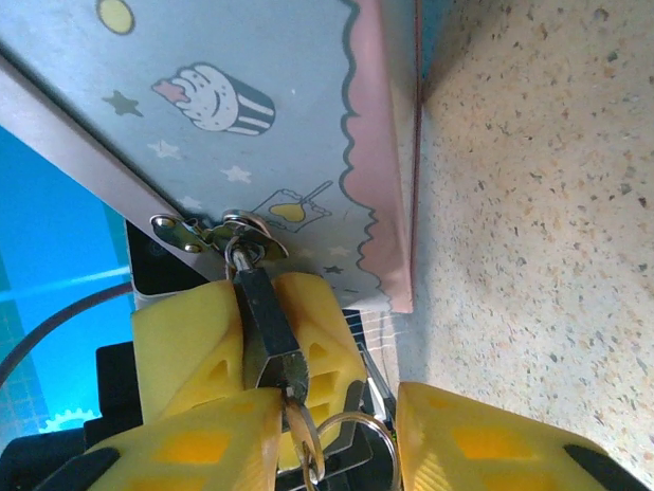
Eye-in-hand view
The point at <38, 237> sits 72 centimetres from the camera.
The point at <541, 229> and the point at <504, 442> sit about 9 centimetres from each other.
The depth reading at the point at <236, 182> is 10 centimetres.
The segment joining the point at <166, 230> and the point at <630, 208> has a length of 12 centimetres.
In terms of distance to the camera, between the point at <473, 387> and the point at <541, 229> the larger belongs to the point at <473, 387>.
